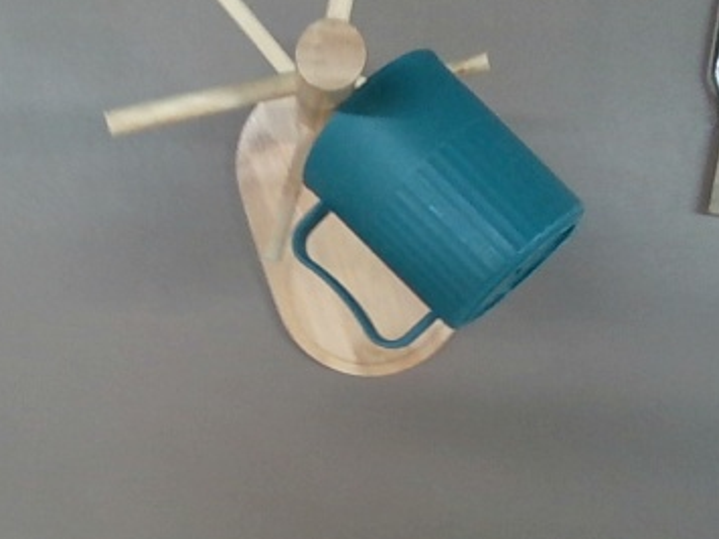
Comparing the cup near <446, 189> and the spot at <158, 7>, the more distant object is the spot at <158, 7>.
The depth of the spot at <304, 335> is 56.8 cm.
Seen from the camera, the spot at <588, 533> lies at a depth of 60.6 cm.
